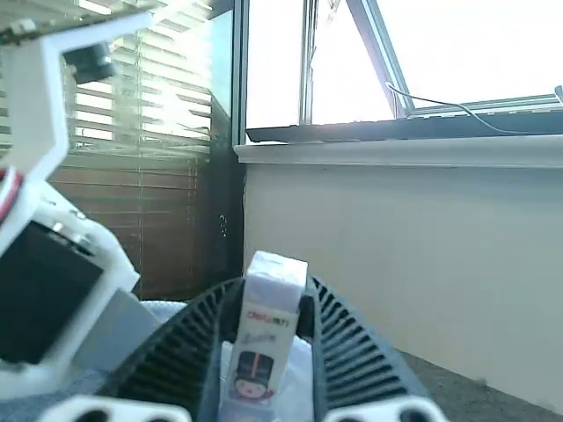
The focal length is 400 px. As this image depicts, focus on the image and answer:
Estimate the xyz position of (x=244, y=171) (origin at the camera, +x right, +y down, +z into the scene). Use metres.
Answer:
(-0.089, -0.075, 0.754)

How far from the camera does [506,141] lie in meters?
0.381

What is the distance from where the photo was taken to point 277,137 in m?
0.626

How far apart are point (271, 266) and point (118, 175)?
607mm

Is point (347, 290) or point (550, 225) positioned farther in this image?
point (347, 290)

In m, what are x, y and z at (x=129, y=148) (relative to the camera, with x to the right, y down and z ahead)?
(-0.272, -0.107, 0.670)

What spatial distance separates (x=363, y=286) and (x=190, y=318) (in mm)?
481

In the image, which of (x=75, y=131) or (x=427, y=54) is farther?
(x=427, y=54)

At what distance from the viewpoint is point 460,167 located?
17.49 inches

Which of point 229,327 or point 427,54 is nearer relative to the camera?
point 229,327

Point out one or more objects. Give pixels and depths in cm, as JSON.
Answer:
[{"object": "eraser", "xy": [265, 334], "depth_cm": 12.2}]

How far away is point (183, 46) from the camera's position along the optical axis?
0.722m

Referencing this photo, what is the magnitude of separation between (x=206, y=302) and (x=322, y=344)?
0.036 m

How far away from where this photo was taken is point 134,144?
26.52 inches

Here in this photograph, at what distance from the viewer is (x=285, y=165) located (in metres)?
0.670

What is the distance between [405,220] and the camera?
19.82 inches

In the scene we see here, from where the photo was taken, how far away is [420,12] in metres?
0.924

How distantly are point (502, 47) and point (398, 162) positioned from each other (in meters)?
0.549
